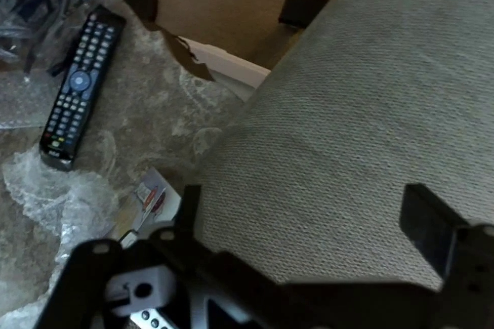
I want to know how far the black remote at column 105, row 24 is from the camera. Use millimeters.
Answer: The depth is 478 mm.
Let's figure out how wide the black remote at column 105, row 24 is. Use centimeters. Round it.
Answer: Maybe 5 cm.
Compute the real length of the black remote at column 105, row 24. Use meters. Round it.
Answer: I make the black remote at column 105, row 24 about 0.21 m.
